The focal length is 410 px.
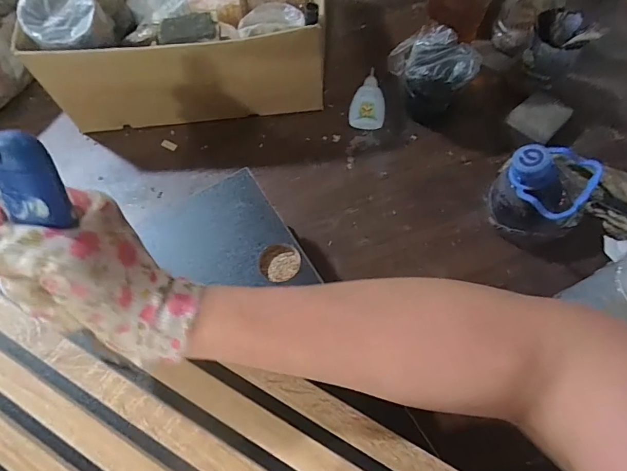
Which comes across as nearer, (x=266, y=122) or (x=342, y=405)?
(x=342, y=405)

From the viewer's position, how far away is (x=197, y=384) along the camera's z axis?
11.32 inches

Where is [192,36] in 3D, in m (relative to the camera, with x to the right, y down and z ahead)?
(-0.121, -0.200, 0.413)

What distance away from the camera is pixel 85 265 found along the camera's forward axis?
196mm

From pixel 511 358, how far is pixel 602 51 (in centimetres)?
55.6

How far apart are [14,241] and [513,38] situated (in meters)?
0.573

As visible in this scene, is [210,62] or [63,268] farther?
[210,62]

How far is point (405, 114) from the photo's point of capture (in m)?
0.499

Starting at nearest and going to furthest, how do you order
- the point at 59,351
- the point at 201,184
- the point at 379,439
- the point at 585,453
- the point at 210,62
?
the point at 585,453, the point at 379,439, the point at 59,351, the point at 210,62, the point at 201,184

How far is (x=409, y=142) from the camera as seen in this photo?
48.9 cm

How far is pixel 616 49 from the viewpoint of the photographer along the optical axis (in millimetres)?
543

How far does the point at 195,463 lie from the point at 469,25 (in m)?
0.483

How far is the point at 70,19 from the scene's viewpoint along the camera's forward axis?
0.407 meters

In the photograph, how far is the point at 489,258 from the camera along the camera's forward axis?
0.432 meters

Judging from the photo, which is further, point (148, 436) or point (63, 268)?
point (148, 436)

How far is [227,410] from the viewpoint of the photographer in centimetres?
28.2

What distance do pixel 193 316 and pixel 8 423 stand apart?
0.178 m

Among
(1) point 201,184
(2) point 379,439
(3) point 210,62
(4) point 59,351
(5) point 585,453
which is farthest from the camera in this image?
(1) point 201,184

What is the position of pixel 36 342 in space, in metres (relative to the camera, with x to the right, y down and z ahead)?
(-0.206, 0.080, 0.306)

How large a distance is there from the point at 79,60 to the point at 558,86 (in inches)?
21.33

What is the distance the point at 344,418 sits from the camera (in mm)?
277

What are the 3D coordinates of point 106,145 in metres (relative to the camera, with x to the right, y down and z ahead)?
(-0.255, -0.110, 0.504)

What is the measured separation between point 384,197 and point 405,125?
9.9 cm
